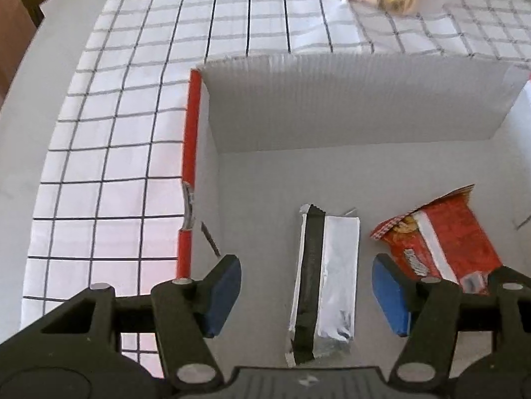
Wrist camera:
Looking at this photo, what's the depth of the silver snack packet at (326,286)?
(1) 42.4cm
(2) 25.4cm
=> (2) 25.4cm
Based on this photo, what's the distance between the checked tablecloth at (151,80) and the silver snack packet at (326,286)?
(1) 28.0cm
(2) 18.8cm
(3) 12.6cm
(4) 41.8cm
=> (1) 28.0cm
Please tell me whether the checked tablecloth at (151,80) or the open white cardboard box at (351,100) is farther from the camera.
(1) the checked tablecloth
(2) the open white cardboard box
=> (1) the checked tablecloth
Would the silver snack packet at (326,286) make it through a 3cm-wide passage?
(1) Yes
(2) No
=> (2) No
